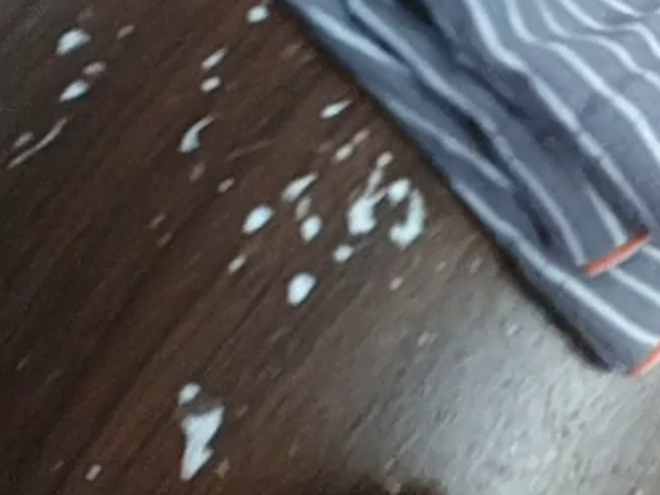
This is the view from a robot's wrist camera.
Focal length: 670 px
In camera coordinates, the surface at (379, 197) has a depth of 11 cm.
Along the camera's viewing axis, the surface at (276, 333) is 11 cm out.
In camera coordinates, the surface at (294, 474) has a depth of 10 cm.
The distance from the surface at (294, 474) to the surface at (639, 262) is 7 cm.
From where the picture was taken, the surface at (68, 430) is about 10 cm away.
From the lens, the surface at (639, 262) is about 10 cm away.
Measured from the camera, the surface at (371, 66) is 11 cm away.
The range from the camera to the surface at (171, 42) is 11 cm.
